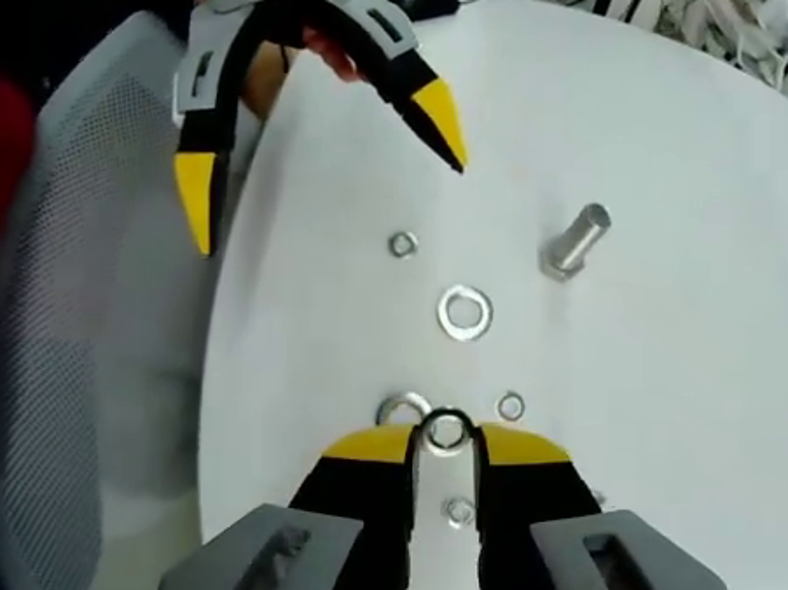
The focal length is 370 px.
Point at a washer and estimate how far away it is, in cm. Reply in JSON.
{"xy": [460, 292], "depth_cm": 24.0}
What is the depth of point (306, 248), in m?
0.25
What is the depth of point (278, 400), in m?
0.21
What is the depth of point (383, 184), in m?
0.27
